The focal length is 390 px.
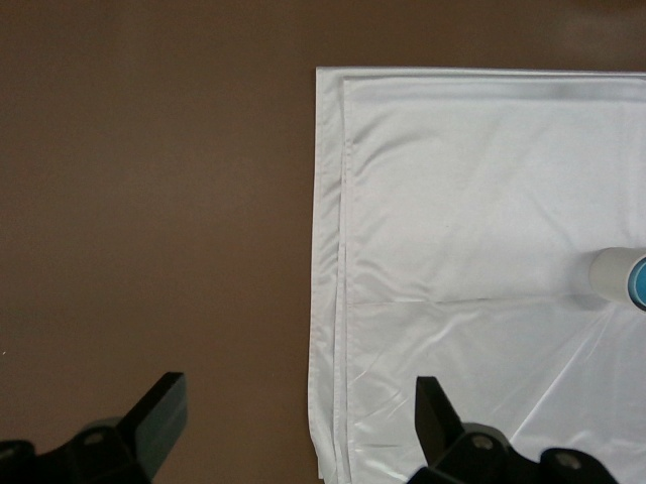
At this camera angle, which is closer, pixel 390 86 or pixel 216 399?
pixel 390 86

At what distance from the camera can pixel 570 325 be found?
2.093 ft

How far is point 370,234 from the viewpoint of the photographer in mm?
625

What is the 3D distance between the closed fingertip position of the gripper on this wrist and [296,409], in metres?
0.537

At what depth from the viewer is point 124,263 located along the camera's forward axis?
63.2 cm

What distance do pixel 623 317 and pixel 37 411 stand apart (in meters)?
0.988

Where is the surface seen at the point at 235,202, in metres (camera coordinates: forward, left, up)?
(0.623, 0.144, 0.070)

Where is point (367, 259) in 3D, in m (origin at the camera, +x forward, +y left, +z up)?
(0.629, -0.067, -0.021)

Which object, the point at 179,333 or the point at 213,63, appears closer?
the point at 213,63

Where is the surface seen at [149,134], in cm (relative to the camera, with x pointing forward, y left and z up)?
(61.4, 27.8, 17.7)

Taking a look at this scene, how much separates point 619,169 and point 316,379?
591 mm

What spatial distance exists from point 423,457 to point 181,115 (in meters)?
0.691

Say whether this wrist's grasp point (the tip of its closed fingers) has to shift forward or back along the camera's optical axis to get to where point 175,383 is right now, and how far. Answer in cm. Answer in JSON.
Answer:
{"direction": "back", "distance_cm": 2.4}

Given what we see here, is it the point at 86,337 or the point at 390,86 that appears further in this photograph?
the point at 86,337

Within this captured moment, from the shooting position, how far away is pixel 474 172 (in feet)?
2.019

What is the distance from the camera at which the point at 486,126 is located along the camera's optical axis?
608 mm

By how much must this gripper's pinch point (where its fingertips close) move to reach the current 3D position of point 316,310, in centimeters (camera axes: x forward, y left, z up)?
(47.3, 0.6, -4.1)

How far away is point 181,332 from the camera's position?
642 mm

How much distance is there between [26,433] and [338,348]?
1.798 feet

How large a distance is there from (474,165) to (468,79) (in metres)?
0.133

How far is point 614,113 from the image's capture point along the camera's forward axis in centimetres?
60.5

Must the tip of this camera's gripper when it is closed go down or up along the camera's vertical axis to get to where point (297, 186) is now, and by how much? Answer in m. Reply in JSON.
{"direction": "up", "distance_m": 0.158}

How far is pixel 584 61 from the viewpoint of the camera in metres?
0.598

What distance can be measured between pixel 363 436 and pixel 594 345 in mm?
411

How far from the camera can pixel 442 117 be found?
1.990ft
